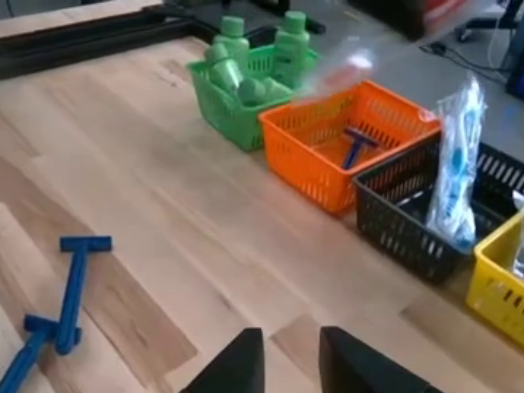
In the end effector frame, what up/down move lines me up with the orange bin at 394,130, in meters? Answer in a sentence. In the gripper frame, the vertical correction needed to align with the orange bin at 394,130 is 0.012 m up.
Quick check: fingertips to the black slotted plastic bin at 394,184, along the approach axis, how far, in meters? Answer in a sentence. Counting only the direction the gripper points, the black slotted plastic bin at 394,184 is ahead of the jaw tips by 0.330 m.
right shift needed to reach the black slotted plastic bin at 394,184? yes
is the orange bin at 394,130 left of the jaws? no
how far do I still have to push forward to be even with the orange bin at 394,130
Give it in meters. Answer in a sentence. The forward distance from the fingertips along the gripper's pointing direction to the orange bin at 394,130 is 0.412 m.
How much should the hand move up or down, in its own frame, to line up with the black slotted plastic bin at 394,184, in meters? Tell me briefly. Go 0.029 m down.
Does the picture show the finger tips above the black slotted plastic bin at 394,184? No.
